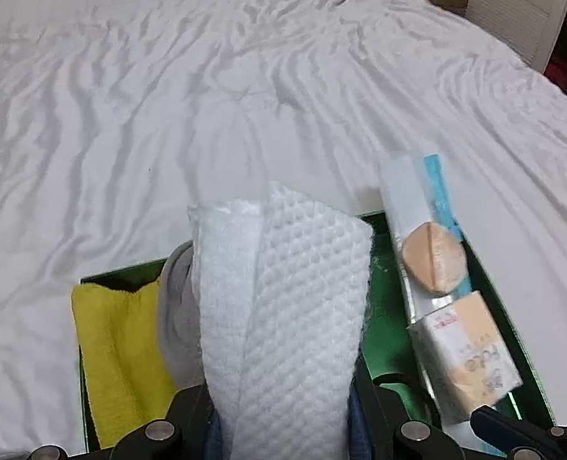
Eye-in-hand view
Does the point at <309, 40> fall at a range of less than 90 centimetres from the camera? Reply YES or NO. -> YES.
